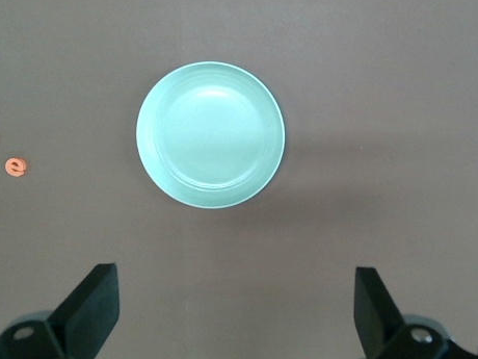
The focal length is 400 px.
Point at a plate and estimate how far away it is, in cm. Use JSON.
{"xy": [209, 121], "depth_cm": 55.7}
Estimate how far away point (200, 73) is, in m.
0.543
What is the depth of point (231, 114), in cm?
55.6
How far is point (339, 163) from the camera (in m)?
0.565
